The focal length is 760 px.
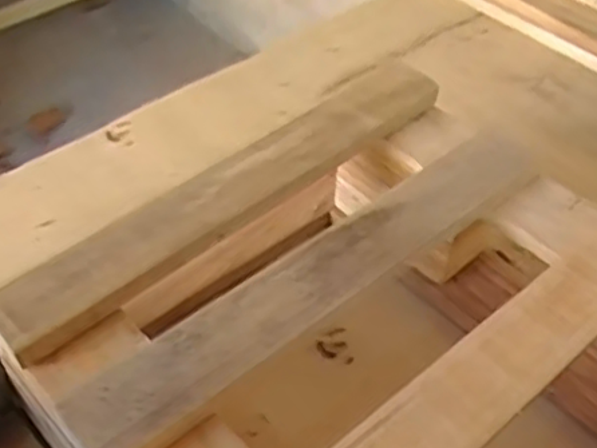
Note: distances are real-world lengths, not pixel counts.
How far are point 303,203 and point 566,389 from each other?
25.5 centimetres

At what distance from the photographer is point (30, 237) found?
2.141 ft

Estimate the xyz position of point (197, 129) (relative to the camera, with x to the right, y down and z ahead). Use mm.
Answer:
(-101, -95, 768)

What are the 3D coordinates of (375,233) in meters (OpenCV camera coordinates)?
(0.048, 0.006, 0.471)

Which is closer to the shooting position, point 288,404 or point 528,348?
point 528,348

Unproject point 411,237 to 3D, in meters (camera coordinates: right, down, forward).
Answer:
(0.070, 0.008, 0.470)

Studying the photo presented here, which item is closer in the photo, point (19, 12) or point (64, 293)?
point (64, 293)

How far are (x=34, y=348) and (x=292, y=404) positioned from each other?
0.665ft

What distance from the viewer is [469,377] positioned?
0.397 m

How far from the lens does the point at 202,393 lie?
38.9cm

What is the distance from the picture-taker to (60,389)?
39.5 cm

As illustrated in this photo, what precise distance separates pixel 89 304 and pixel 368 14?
0.618m

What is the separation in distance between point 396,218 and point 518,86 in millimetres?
401

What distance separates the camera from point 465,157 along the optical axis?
0.517m

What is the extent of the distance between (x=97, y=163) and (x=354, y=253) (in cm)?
34.8

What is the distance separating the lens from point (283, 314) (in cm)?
42.1

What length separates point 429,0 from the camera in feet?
3.047

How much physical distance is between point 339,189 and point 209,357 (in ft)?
0.896

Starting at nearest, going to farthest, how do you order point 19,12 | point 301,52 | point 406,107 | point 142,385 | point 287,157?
point 142,385, point 287,157, point 406,107, point 301,52, point 19,12

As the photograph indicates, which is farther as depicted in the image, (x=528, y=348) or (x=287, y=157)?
(x=287, y=157)

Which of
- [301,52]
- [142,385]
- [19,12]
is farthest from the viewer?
[19,12]

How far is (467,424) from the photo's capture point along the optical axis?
15.08 inches

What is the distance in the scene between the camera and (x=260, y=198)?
486 millimetres
